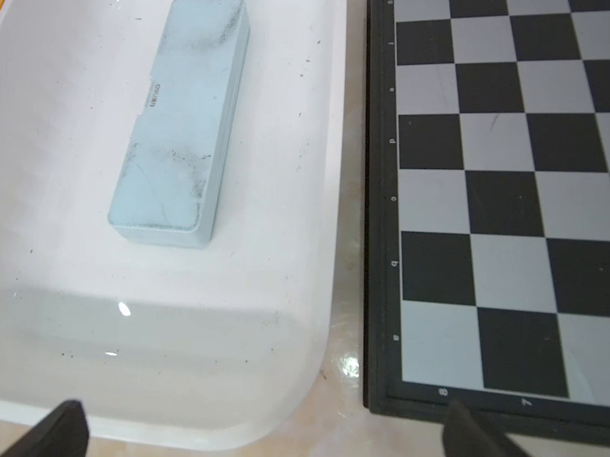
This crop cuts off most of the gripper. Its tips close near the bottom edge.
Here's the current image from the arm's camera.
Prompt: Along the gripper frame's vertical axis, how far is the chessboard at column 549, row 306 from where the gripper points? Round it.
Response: 3cm down

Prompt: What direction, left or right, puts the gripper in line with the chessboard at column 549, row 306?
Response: Right

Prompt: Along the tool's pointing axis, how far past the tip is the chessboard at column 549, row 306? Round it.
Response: 8cm

